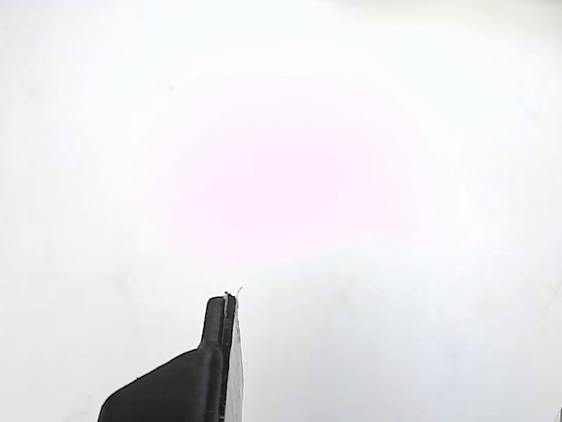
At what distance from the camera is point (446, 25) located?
360 millimetres

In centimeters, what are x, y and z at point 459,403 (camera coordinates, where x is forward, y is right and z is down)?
(25.5, 7.4, 8.7)

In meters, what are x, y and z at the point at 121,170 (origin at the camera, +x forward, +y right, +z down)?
(0.327, -0.098, -0.024)

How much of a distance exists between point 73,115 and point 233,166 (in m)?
0.117

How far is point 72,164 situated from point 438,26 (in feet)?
0.792

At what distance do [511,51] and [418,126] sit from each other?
90mm

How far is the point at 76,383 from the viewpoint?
27.0 centimetres

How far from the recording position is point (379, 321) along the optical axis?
276 mm

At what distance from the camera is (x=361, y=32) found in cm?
36.3

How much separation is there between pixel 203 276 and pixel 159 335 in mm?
37

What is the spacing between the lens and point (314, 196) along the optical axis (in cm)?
30.9

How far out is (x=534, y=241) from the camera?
28.8 centimetres

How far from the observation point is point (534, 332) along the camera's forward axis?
26.7 centimetres

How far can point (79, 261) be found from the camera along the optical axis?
0.302 m

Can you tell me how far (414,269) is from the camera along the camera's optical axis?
28.6 centimetres

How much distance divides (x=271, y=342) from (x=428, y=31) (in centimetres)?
21.5

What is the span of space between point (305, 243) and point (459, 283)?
0.256 feet

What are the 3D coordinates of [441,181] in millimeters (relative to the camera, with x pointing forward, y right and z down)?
(307, 75, -17)
